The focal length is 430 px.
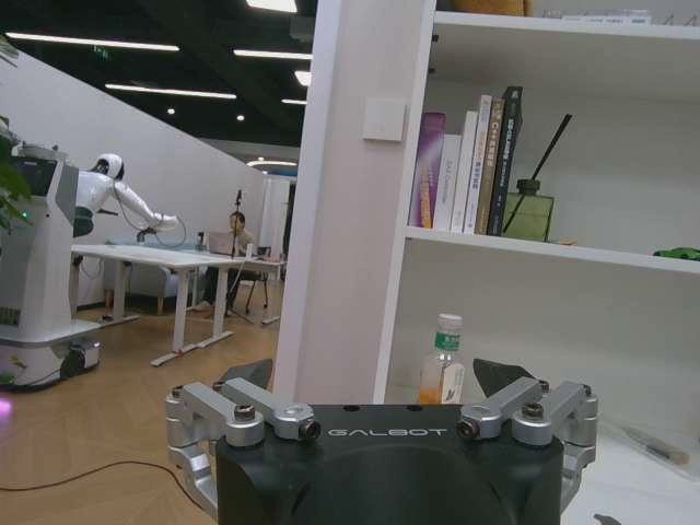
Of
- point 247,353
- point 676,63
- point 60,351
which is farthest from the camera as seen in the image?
point 247,353

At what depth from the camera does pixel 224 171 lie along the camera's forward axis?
6.22m

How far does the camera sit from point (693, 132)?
85.2cm

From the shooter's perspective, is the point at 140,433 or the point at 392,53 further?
the point at 140,433

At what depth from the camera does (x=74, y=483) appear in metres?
1.64

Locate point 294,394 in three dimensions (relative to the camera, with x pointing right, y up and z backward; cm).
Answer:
(-13.0, -29.5, -99.9)

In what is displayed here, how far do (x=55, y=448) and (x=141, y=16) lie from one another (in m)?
6.09

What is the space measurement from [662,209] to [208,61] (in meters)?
6.64

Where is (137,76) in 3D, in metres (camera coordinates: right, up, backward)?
(-3.251, 2.928, -6.495)

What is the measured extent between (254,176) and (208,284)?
212.9 cm

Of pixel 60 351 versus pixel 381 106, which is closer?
pixel 381 106

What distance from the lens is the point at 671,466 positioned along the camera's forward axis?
0.70 metres

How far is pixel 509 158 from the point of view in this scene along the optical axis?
72.7cm

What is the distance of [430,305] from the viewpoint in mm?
941

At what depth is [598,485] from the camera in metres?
0.61

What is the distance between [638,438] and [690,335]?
0.853 ft

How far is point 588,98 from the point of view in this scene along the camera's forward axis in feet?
2.87

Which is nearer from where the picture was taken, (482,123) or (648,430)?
(482,123)

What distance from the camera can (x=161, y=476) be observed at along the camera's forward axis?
1753mm

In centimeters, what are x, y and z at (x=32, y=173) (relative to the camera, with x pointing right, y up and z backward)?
(-172.7, 51.3, -231.0)

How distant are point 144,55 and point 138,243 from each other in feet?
15.01

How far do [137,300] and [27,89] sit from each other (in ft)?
6.86

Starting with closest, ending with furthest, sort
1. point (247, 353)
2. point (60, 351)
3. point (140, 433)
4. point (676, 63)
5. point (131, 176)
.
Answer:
point (676, 63) → point (140, 433) → point (60, 351) → point (247, 353) → point (131, 176)
